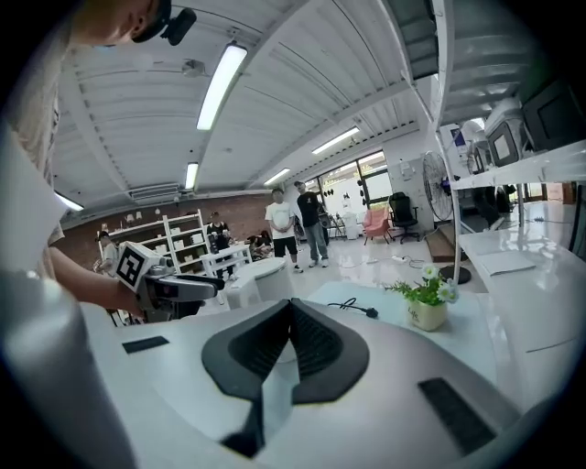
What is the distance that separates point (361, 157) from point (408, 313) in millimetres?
4712

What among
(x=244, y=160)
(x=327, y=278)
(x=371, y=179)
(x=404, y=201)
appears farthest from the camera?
(x=371, y=179)

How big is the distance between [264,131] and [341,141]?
7.318ft

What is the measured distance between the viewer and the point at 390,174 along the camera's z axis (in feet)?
9.76

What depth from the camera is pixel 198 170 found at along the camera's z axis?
8.718ft

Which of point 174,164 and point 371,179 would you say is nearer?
point 174,164

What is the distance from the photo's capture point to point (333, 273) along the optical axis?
2251mm

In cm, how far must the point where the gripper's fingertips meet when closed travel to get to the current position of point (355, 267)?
245.4

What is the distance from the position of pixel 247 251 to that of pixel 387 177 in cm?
419.8

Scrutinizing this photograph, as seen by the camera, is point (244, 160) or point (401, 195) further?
point (244, 160)

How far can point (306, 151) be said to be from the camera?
11.986ft

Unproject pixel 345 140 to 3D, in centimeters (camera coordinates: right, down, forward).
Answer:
(146.5, -255.4, 334.5)

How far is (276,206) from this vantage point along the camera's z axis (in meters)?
2.60

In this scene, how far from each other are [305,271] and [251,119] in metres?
2.96

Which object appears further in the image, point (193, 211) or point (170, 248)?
point (193, 211)

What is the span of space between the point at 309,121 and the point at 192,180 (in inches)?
113.97

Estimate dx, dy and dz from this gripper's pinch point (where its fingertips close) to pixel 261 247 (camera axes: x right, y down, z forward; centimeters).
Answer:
(-100.0, 45.5, 418.6)

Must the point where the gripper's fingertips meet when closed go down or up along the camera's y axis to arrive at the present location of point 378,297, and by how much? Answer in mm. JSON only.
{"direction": "down", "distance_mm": 192}

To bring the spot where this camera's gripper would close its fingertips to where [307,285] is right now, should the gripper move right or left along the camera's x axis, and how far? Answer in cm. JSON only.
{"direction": "right", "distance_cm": 22.5}

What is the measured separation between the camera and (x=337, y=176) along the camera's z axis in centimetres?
450.4

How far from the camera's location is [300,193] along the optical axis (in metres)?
2.63

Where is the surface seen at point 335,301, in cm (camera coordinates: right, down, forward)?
(16.5, 27.5, 49.7)

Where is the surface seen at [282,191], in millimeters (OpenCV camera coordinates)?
(-213, -783, 2661)

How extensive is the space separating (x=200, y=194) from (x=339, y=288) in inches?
187.74

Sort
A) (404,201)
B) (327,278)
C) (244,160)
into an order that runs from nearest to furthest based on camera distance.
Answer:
(327,278) → (404,201) → (244,160)

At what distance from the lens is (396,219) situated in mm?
2932

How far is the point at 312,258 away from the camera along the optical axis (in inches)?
112.40
